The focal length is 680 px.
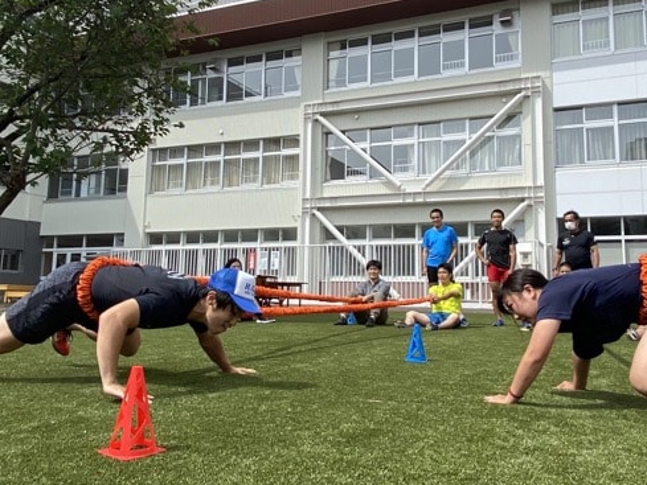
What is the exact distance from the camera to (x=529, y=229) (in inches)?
761

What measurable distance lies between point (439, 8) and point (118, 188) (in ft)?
47.1

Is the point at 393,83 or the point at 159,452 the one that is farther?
the point at 393,83

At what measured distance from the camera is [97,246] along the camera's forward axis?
27804 mm

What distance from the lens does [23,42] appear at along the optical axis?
514 inches

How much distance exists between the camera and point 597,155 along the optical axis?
1892cm

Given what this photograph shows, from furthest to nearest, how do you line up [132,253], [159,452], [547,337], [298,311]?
[132,253] > [298,311] > [547,337] > [159,452]

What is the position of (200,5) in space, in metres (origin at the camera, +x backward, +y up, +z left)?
(-13.95, 4.96, 2.54)

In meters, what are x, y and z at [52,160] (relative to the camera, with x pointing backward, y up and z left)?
(-13.05, 1.59, 5.14)

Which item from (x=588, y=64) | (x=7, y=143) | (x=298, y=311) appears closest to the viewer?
(x=298, y=311)

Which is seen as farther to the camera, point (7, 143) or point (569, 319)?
point (7, 143)

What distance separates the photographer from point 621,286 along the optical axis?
3684mm

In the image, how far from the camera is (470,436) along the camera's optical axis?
3.27 m

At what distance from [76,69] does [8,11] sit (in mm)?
1496

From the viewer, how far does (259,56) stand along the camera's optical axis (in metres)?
24.9

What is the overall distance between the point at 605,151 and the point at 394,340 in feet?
43.3

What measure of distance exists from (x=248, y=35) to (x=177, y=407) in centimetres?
2180

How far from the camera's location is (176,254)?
73.7 feet

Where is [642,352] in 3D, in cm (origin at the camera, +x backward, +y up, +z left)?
(-350, -56, -166)

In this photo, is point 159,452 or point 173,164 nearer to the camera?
point 159,452

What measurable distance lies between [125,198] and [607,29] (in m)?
18.4

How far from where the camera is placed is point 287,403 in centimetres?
410

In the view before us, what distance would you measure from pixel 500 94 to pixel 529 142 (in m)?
1.77
